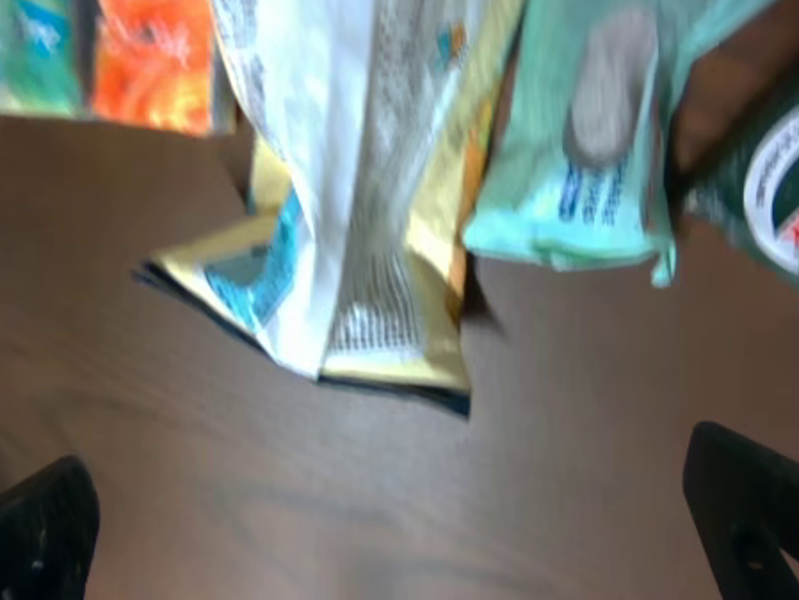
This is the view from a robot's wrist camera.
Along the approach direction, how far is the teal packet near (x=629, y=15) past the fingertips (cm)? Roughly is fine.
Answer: Roughly 10 centimeters
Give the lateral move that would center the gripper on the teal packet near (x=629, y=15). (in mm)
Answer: Right: 71 millimeters
